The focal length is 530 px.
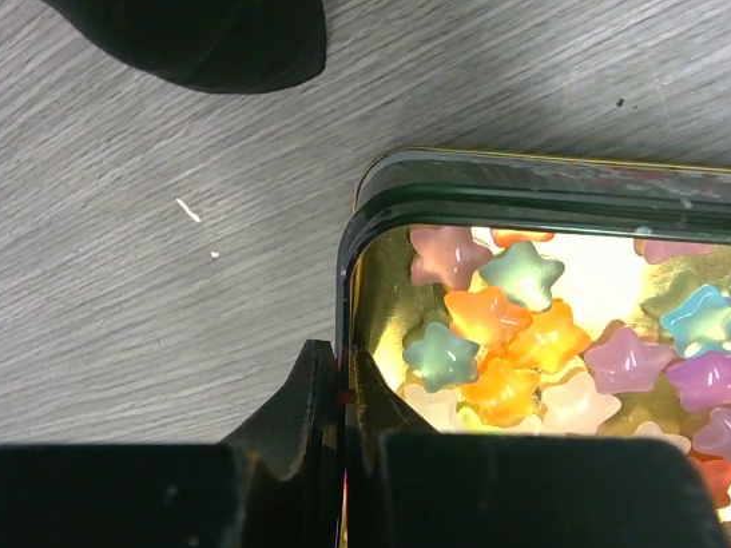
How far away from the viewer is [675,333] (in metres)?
0.141

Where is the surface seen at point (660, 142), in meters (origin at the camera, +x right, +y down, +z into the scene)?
(0.079, -0.035, 0.143)

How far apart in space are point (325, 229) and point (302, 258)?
0.014m

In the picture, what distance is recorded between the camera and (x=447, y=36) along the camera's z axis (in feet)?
0.474

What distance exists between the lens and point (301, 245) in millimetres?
178

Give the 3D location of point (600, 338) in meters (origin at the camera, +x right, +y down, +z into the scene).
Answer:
(0.064, 0.018, 0.143)

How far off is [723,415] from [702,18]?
0.105 m

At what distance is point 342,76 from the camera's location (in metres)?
0.154

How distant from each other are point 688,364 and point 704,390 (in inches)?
0.40

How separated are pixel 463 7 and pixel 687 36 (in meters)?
0.056

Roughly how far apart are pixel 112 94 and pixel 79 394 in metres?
0.138

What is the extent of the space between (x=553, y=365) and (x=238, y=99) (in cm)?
12.3

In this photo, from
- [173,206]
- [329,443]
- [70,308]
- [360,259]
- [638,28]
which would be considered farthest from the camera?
[70,308]

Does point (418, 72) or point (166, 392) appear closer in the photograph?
point (418, 72)

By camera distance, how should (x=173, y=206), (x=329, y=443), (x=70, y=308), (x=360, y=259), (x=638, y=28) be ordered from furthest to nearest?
(x=70, y=308), (x=173, y=206), (x=638, y=28), (x=360, y=259), (x=329, y=443)

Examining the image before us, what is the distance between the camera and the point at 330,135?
0.162 meters

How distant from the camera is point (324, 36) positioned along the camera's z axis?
0.150 meters

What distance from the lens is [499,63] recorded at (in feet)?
0.473

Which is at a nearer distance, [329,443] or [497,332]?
[329,443]

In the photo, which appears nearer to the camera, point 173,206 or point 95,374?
point 173,206

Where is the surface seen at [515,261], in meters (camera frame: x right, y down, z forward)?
(0.038, -0.003, 0.136)

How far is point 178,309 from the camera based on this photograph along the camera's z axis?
0.201 m

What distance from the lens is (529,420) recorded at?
0.153m
